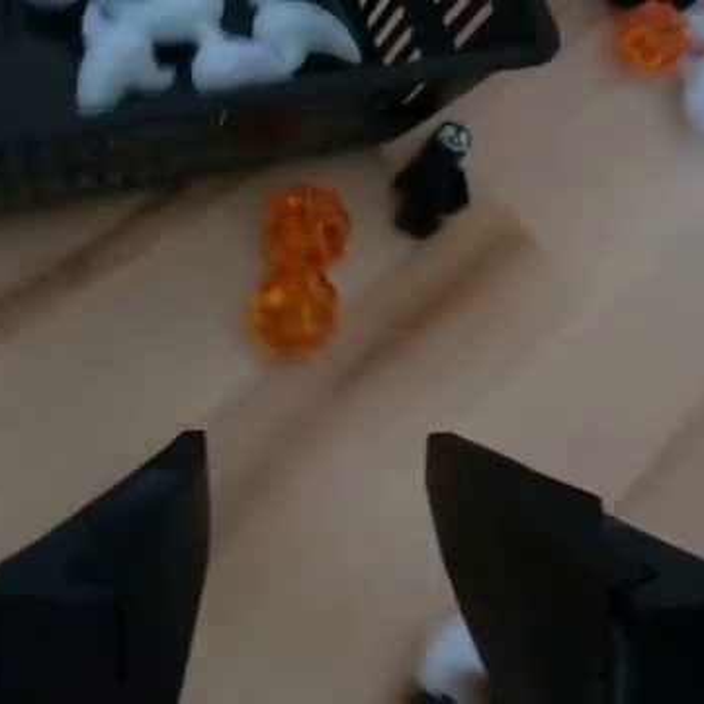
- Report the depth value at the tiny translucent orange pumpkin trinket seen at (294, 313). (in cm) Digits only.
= 15.7
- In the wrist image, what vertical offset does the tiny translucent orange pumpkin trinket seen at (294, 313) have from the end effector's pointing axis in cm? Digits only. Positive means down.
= -1.2
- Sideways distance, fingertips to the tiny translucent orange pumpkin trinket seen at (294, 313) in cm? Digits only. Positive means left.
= 0.6
